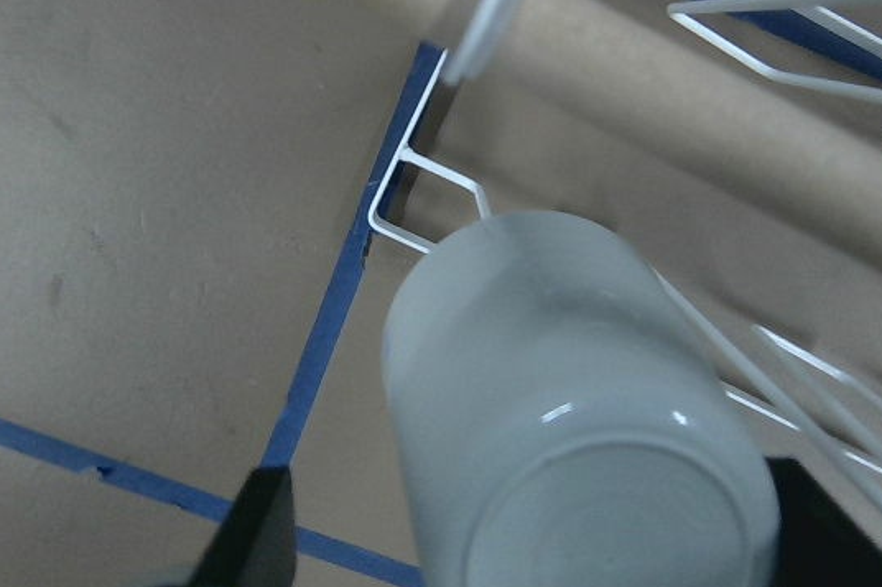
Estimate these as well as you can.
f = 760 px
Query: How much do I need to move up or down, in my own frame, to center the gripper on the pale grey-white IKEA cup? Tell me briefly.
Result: Estimate: 2.6 centimeters up.
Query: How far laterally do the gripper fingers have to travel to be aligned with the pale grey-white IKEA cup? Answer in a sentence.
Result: I'd say 0.5 centimeters to the right.
